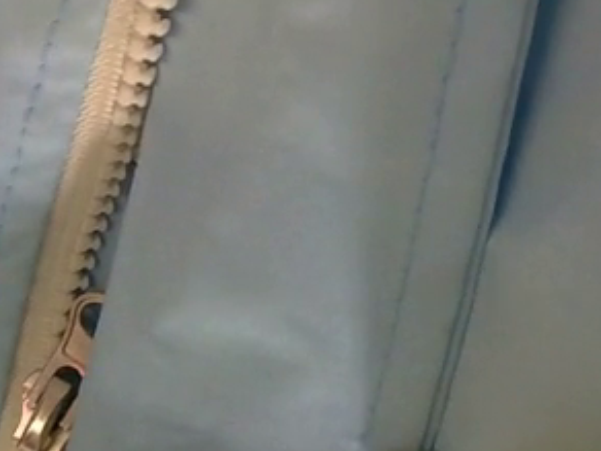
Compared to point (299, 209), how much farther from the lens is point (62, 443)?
2.4 centimetres
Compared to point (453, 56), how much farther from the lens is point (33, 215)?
2.4 centimetres
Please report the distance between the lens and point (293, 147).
9.2 centimetres
